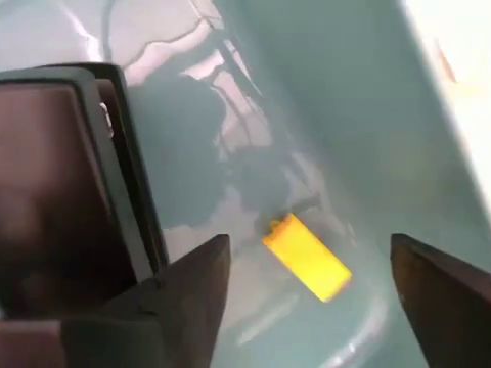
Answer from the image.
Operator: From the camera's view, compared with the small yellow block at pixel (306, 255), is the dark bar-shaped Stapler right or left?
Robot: left
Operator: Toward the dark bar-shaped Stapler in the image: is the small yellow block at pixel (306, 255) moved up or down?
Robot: up
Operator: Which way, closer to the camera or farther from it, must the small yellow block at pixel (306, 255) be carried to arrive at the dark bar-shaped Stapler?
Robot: closer
